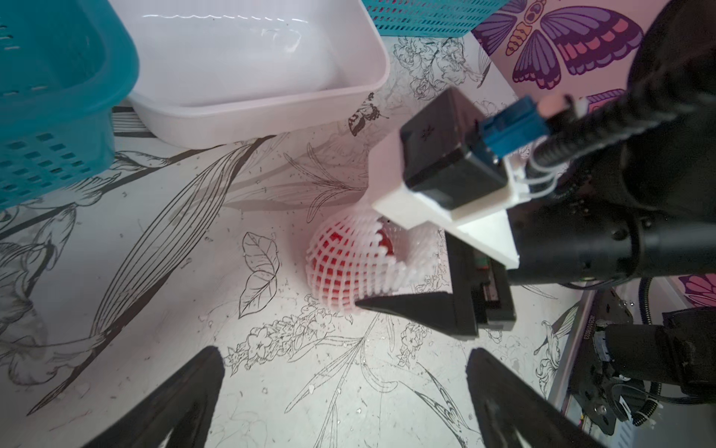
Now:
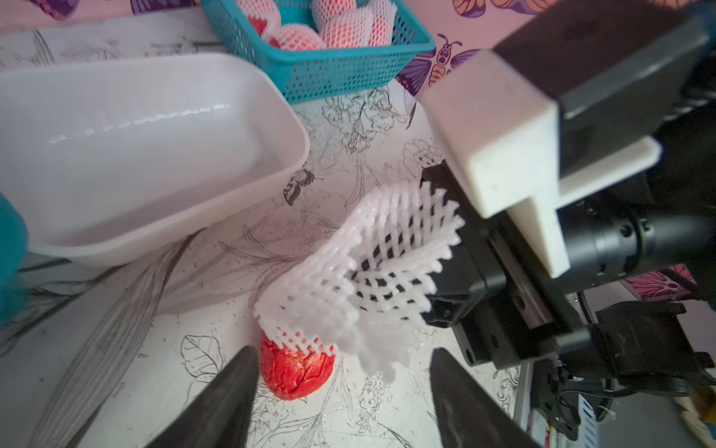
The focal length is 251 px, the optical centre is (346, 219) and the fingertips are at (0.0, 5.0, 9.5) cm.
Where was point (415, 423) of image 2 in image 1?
[452, 373]
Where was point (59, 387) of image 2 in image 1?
[135, 246]
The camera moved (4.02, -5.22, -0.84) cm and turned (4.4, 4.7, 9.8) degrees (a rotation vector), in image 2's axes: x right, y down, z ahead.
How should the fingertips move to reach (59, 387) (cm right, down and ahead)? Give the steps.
In image 1: (135, 246)
Lens distortion: small, but non-square pixels can throw off triangulation
Estimated depth: about 17.7 cm
Right of the camera: about -20.3 cm
Down from the camera: about 11.1 cm
Offset = (right, down, depth) - fingertips = (-20.3, 11.1, 17.7) - (0.0, 5.0, 9.5) = (-20.3, 6.1, 8.2) cm
Between the fingers? no
